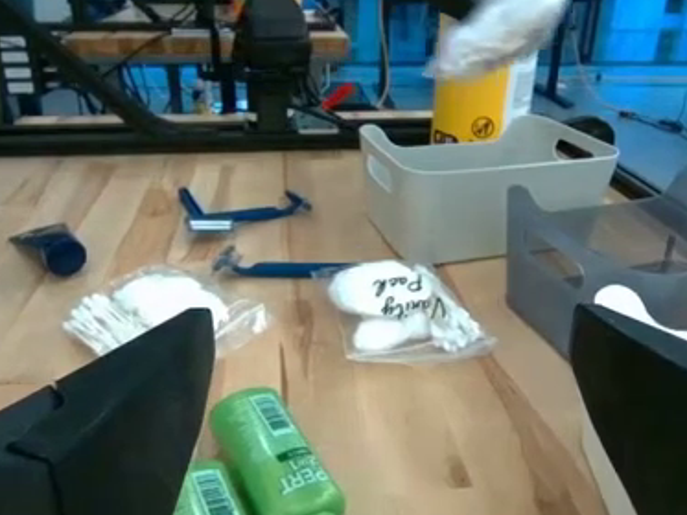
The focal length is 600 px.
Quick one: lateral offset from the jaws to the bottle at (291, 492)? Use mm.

left 34

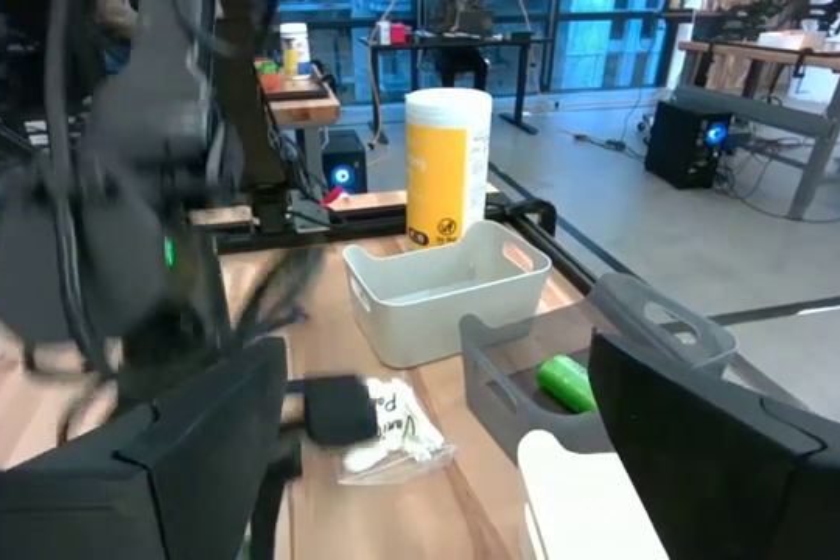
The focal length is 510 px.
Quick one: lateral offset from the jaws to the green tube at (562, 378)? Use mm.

right 129

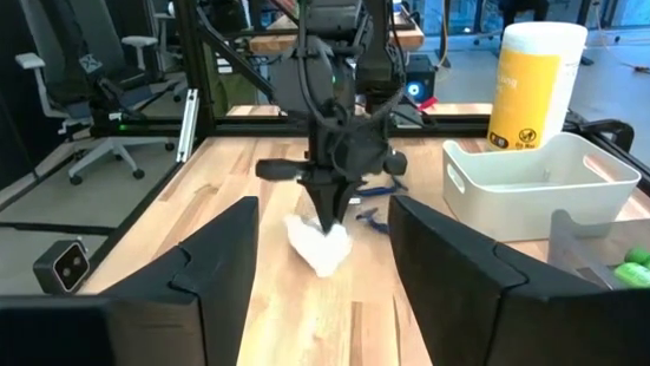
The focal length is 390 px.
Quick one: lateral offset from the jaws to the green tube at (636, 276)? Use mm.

right 322

